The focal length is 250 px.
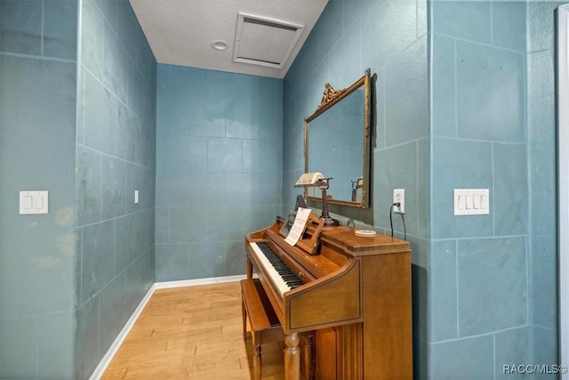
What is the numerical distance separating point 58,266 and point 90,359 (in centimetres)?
65

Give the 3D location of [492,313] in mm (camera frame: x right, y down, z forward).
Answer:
(1038, 618, 1228)

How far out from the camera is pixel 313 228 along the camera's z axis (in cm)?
162

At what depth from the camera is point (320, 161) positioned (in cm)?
220

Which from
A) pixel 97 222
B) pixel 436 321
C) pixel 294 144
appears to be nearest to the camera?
pixel 436 321

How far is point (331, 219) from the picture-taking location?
1661 mm

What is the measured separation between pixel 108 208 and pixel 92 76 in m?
0.88

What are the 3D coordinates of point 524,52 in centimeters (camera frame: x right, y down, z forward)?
(128, -73, 131)

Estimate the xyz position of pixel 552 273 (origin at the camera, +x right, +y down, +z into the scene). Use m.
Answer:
(1.36, 0.42, 1.24)

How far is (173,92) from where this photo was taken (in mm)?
3127

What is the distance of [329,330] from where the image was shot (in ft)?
4.42

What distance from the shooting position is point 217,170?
10.7 ft

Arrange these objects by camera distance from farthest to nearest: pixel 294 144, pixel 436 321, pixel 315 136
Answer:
pixel 294 144
pixel 315 136
pixel 436 321

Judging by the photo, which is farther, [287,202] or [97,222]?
[287,202]

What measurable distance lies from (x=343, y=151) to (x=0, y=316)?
7.14ft

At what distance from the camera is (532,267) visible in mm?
1291

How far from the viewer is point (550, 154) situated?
1.26 m

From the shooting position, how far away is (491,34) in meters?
1.26

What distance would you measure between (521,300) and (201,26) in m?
3.15

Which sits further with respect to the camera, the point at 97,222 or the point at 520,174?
the point at 97,222

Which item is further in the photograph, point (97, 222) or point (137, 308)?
point (137, 308)

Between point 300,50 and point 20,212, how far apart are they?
106 inches

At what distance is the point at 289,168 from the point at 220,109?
1.22m
